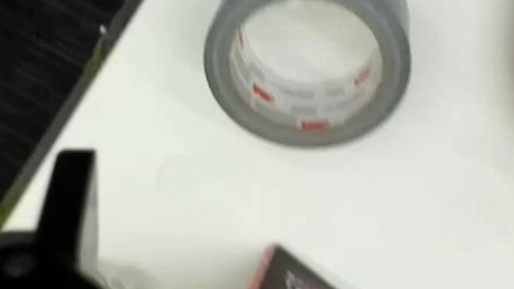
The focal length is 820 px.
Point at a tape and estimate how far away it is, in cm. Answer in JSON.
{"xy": [308, 37], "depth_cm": 45.5}
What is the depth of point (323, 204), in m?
0.52
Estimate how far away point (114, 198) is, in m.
0.55
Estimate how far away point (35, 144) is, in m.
1.52
